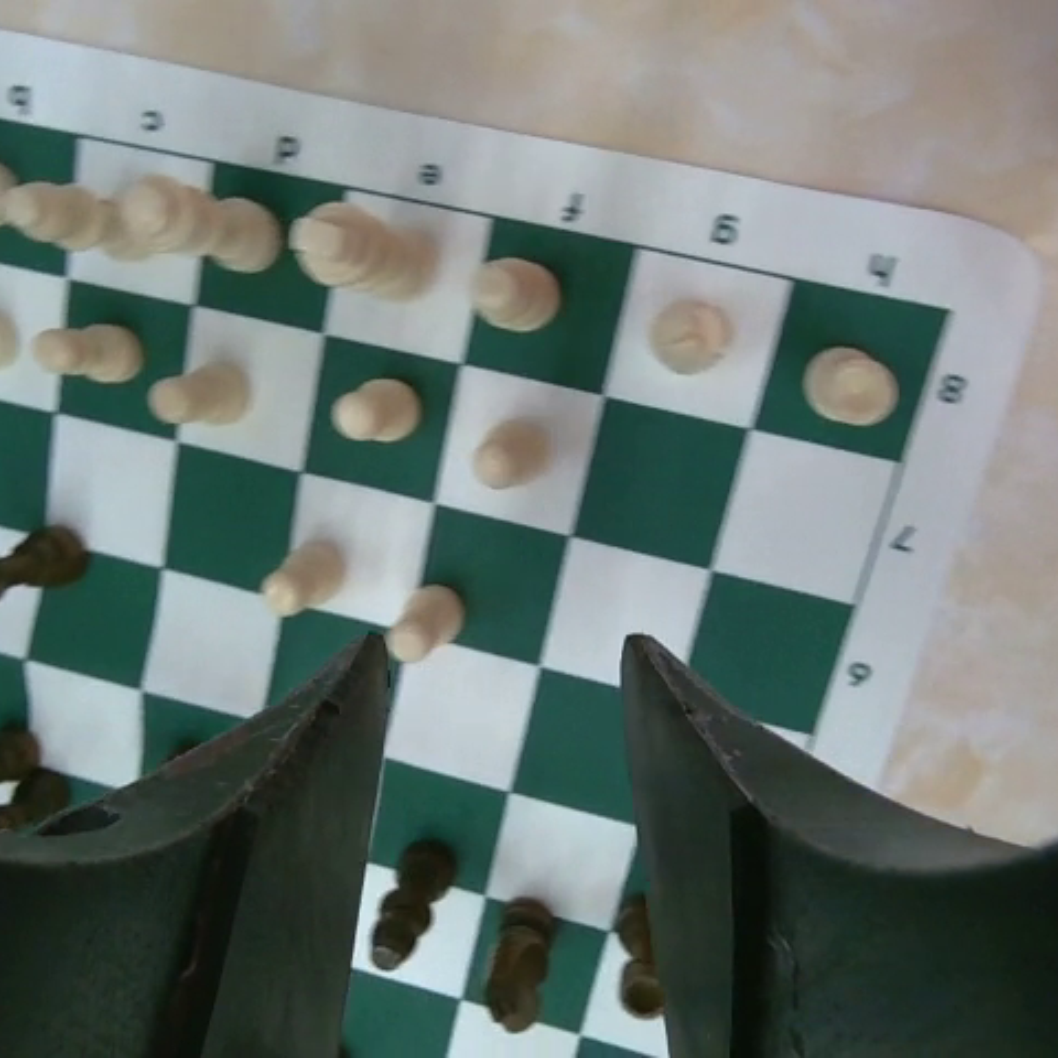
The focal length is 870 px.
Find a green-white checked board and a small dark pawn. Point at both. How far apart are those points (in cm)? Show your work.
Green-white checked board: pixel (779, 541), depth ≈ 21.8 cm
Small dark pawn: pixel (530, 924), depth ≈ 24.2 cm
Offset in the image plane ≈ 12.5 cm
Depth offset = 24.2 − 21.8 = 2.4 cm
Straight-line distance = √(offset in the image plane² + depth offset²) = √(12.5² + 2.4²) = 12.7 cm
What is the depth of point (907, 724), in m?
0.224
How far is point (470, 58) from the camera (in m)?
0.206
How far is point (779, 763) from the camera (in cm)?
9.1
